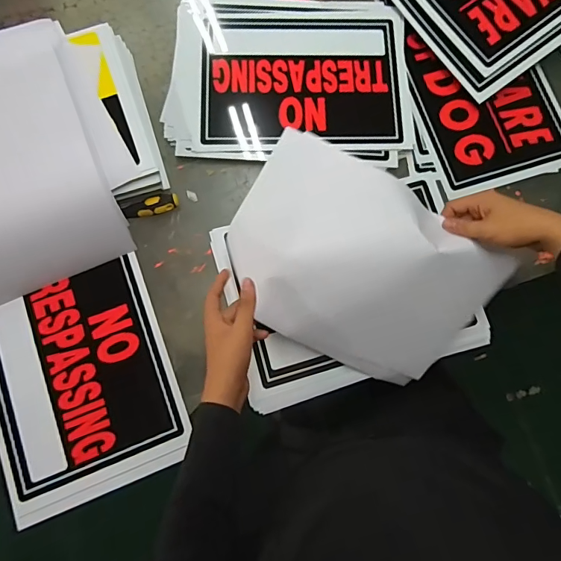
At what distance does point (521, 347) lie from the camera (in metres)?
1.54

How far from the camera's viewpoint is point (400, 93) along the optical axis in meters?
0.69

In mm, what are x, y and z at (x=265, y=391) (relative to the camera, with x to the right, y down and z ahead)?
(-20, 151, 629)

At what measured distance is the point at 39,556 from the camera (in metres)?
1.35

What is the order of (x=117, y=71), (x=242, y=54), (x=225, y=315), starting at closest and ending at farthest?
(x=225, y=315) < (x=117, y=71) < (x=242, y=54)

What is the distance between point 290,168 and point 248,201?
0.228 feet

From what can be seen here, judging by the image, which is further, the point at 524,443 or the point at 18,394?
the point at 524,443

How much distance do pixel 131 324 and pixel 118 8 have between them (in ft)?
1.82

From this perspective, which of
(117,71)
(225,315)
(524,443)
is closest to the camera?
(225,315)

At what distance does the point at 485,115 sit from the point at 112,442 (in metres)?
0.77

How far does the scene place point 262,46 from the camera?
2.259 feet

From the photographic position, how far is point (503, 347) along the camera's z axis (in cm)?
155.8

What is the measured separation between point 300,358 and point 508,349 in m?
1.21

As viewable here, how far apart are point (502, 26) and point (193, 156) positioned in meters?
0.57

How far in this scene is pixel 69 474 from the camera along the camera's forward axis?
62.7 centimetres

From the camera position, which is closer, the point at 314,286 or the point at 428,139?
the point at 314,286

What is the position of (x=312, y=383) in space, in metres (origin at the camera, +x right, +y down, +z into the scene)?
(0.046, 0.140, 0.629)

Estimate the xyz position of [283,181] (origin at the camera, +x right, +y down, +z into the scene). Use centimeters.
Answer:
(0.3, -13.0, 54.6)

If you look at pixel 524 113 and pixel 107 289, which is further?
pixel 107 289

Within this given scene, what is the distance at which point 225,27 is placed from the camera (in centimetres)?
68.4

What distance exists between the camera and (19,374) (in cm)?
63.5

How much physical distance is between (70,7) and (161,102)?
0.26 meters

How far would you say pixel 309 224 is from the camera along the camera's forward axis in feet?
1.78
